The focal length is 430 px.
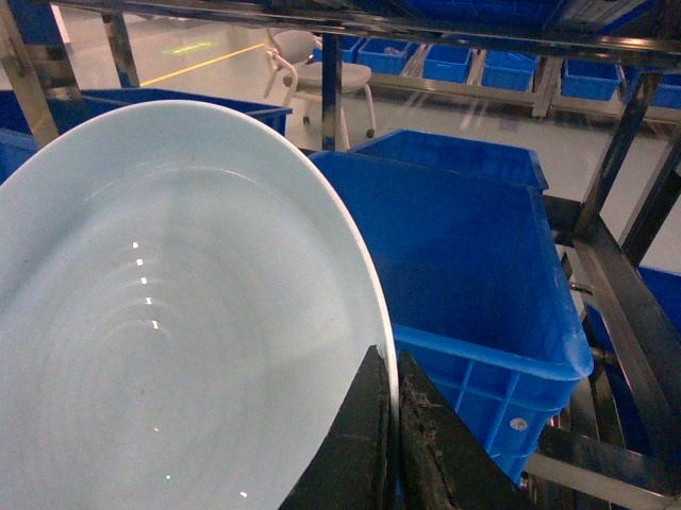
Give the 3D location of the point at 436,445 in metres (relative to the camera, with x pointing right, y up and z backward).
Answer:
(0.015, -0.030, -0.069)

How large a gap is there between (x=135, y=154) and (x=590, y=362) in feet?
0.869

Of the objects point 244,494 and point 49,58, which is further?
point 49,58

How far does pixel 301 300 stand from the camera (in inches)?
4.74

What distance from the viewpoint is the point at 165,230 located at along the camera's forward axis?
144 mm

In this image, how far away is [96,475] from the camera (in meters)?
0.128

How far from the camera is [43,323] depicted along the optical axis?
5.71 inches

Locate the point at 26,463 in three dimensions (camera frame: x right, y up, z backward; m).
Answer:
(-0.098, -0.061, -0.130)

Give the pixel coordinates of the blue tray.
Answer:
(458, 255)

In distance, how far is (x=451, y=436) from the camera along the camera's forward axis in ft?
0.235

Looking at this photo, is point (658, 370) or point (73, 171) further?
point (658, 370)

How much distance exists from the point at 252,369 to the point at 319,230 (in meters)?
0.046

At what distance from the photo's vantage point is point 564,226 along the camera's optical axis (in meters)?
1.033

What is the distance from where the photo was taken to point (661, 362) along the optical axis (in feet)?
1.812

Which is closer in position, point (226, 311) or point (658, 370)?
point (226, 311)

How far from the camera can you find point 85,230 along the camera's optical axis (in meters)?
0.149

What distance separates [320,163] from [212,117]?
55.7 cm
